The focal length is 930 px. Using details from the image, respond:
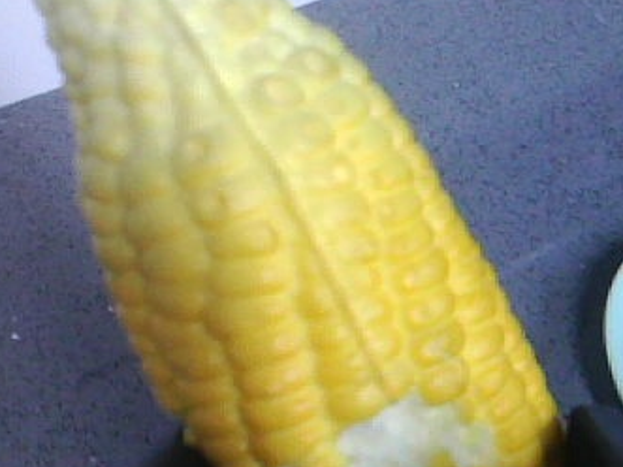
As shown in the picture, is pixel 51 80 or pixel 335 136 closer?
pixel 335 136

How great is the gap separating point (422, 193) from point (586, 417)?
35mm

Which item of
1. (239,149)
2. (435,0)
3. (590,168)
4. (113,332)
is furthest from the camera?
(435,0)

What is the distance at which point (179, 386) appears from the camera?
0.099m

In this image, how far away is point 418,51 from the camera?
617 mm

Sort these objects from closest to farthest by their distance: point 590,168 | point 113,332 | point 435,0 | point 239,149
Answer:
point 239,149 < point 113,332 < point 590,168 < point 435,0

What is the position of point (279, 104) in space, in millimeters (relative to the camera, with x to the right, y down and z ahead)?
(-3, -13, 92)

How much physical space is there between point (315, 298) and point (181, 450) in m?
0.026

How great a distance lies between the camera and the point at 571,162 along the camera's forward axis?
573 mm

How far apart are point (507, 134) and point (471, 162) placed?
3.6cm

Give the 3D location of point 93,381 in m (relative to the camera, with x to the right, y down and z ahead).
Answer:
(-0.106, 0.072, 0.464)

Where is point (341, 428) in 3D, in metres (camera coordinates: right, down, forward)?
(0.003, 0.020, 0.095)

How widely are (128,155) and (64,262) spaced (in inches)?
16.80

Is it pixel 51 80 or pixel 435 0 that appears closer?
pixel 51 80

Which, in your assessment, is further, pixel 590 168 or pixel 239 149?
pixel 590 168

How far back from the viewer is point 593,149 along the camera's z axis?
58.1 centimetres

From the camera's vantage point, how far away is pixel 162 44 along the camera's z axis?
9.1 cm

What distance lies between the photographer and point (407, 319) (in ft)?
0.315

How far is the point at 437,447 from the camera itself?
98mm

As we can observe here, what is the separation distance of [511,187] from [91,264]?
0.813 feet

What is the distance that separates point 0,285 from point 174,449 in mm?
412

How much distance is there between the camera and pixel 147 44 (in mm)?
91

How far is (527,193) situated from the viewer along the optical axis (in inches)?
21.89
